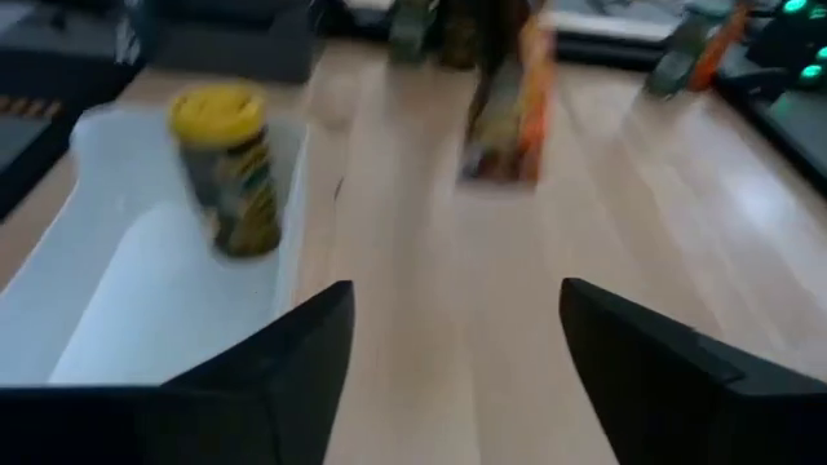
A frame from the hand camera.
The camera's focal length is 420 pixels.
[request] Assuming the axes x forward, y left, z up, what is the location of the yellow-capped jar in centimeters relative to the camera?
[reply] [22.4, 10.2, 6.5]
